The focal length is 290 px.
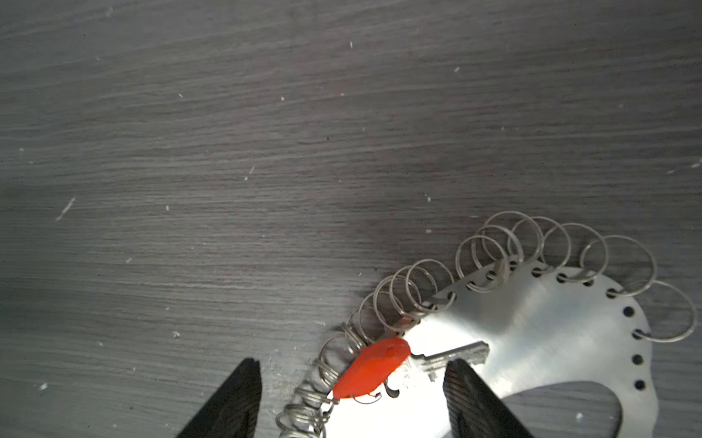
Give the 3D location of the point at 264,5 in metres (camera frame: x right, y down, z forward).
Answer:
(-0.047, -0.110, 0.156)

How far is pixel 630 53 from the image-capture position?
0.12 metres

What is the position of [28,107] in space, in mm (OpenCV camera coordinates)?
(-224, -74, 203)

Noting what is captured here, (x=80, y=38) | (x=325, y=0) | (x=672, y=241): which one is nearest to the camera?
(x=672, y=241)

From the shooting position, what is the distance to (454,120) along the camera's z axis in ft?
0.44

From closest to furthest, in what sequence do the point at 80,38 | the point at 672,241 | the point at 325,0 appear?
the point at 672,241 < the point at 325,0 < the point at 80,38

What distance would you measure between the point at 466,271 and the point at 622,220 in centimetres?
6.6

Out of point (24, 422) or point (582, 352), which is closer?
point (582, 352)

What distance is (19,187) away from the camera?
0.21 metres

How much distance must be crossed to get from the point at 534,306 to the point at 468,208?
0.161 feet

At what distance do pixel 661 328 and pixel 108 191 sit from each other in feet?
0.97

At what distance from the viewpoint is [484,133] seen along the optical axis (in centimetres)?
13.2

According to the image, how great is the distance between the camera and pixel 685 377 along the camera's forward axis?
11.8cm

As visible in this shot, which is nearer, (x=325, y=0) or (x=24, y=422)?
(x=325, y=0)

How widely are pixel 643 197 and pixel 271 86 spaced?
179mm

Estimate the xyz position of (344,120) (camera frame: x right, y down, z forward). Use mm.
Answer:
(-3, -47, 148)

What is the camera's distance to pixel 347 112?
0.15 meters

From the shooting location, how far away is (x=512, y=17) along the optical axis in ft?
0.41

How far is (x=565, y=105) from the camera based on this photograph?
123mm

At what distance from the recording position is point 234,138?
16.4 centimetres

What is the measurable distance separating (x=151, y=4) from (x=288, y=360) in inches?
8.39

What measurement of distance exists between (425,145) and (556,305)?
88mm
